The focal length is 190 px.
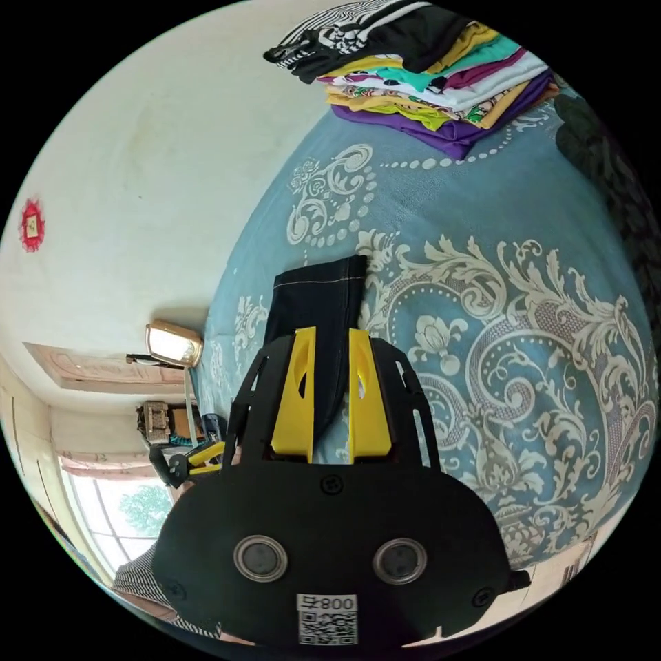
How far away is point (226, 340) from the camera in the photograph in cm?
51.4

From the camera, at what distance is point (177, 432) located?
5.026 feet

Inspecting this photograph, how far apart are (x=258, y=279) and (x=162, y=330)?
70.5 centimetres

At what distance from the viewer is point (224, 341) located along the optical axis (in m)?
0.534

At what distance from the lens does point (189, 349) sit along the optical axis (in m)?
0.833

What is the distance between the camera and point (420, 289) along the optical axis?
0.146m

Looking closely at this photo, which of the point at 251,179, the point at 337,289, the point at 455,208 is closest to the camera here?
the point at 455,208

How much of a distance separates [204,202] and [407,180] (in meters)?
0.532

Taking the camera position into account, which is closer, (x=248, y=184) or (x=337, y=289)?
(x=337, y=289)

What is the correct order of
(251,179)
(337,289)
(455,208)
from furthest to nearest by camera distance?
(251,179) > (337,289) > (455,208)

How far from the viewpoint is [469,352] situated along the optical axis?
116mm

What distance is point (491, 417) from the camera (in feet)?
0.325

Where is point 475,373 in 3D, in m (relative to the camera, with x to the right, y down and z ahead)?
(0.099, 0.026, 0.112)

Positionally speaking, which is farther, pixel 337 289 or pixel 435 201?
pixel 337 289

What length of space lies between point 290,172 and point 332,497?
1.725ft

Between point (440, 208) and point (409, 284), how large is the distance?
7.6cm

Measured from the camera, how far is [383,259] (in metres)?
0.173

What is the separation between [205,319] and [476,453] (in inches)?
40.03

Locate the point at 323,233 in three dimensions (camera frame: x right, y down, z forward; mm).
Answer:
(-15, -141, 241)

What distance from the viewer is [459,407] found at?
11.7cm

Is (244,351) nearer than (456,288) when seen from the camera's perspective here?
No

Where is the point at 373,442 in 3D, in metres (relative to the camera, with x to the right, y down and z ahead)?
(0.014, 0.037, 0.061)

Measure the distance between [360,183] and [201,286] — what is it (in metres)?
0.698
